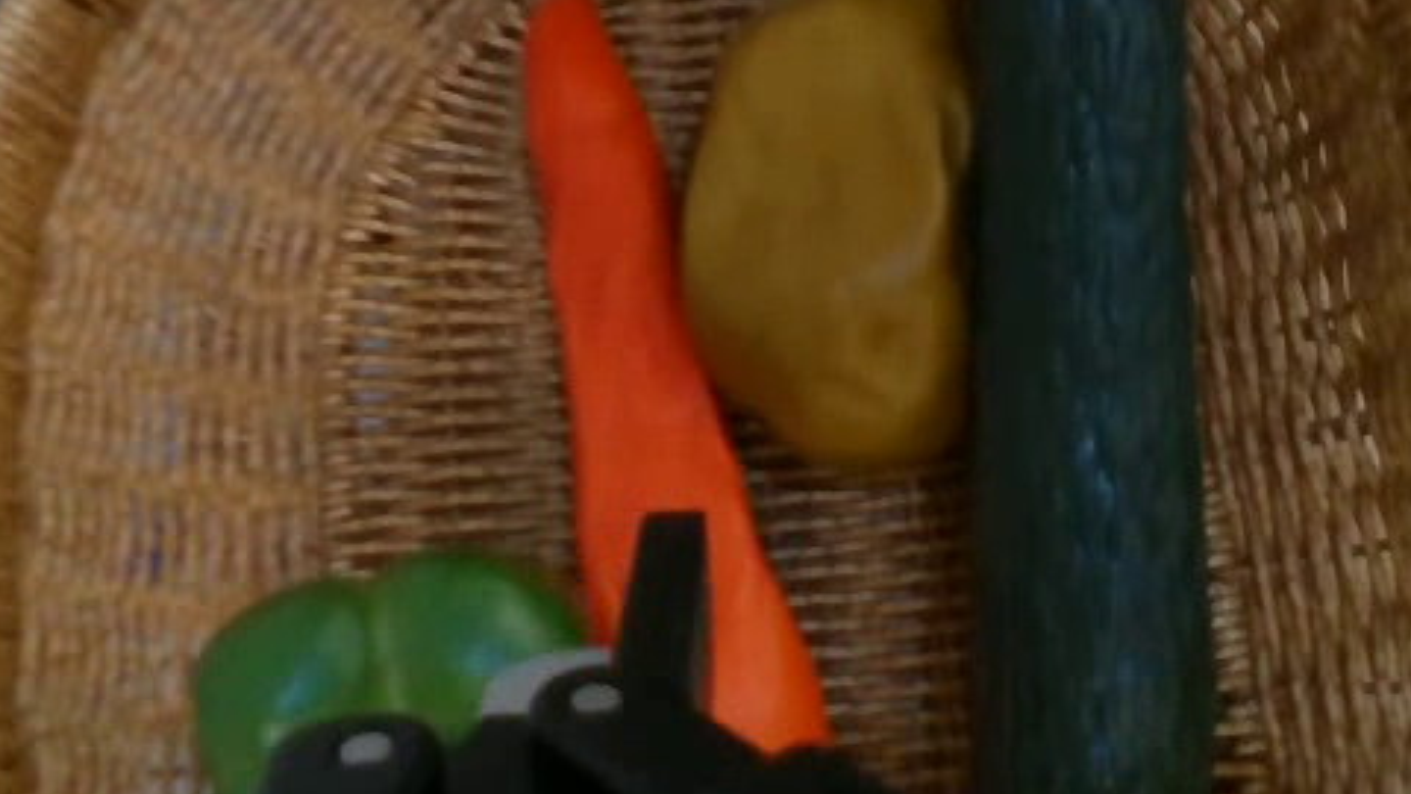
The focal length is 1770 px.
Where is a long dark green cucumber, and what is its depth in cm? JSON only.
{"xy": [1094, 663], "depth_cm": 27.6}
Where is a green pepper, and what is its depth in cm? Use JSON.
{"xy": [415, 642], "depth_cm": 26.6}
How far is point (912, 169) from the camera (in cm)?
30.6
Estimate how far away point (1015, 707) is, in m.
0.28
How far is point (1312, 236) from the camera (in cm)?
32.2
